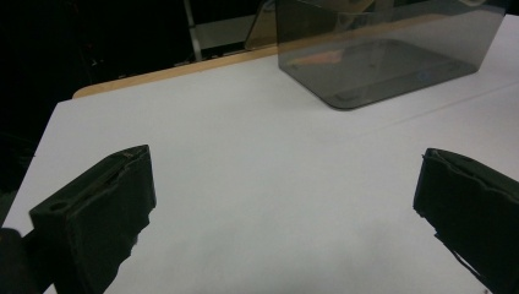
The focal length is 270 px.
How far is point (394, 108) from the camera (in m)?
0.289
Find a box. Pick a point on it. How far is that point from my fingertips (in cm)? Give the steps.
Where the fingertips would meet: at (282, 164), depth ~ 11.4 cm
Box: at (369, 50), depth ~ 25.4 cm
Forward = object depth - fingertip depth = 25.4 - 11.4 = 14.0 cm
Right of the fingertips ~ 9.6 cm
Down from the fingertips ~ -10.0 cm
Straight-line distance = sqrt(forward**2 + right**2 + down**2) = sqrt(14.0**2 + 9.6**2 + (-10.0)**2) = 19.7 cm
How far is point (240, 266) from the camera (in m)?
0.165
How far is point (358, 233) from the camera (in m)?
0.176
